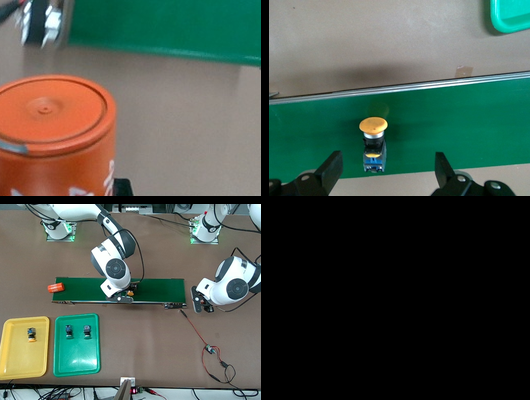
Along the viewing direction, how far away is the orange numbered cylinder at x=44, y=181? (in cm) 11.3
Okay, the spot at x=235, y=138 versus the spot at x=50, y=59: which one's closer to the camera? spot at x=50, y=59
Work out how far the spot at x=69, y=30 is from the camera's viewpoint. (in cm) 23.1
how far away is the spot at x=162, y=164 from the camera in this shot
(in cm) 36.2
Can you see whether the spot at x=255, y=9 or the spot at x=22, y=151 is farther from the camera? spot at x=255, y=9
What's the z-distance of the spot at x=189, y=52 from the camera? (in cm) 26.3
Tell me the distance between the orange numbered cylinder at x=44, y=181 and the spot at x=50, y=59. (in cm) 19.9
How far apart are the spot at x=69, y=30 and the spot at x=235, y=138 in real space, point to point? (in cm) 21.2
